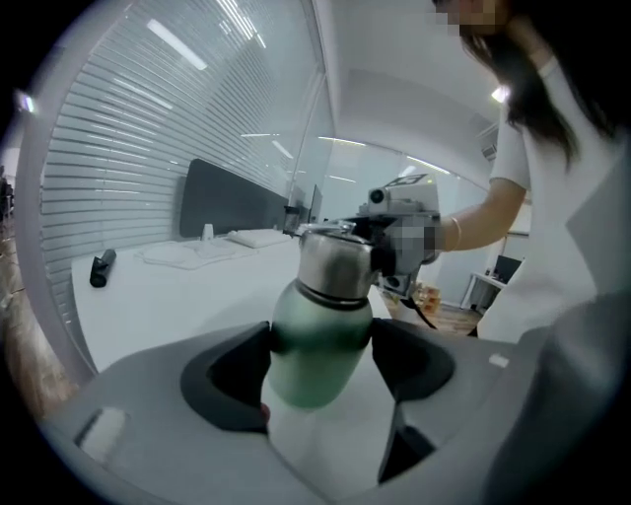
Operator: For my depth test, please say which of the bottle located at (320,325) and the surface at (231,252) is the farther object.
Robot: the surface at (231,252)
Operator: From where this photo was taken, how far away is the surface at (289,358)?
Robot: approximately 8.7 cm
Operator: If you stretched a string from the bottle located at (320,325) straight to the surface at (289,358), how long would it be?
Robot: approximately 3.7 cm
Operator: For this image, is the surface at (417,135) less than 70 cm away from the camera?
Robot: no
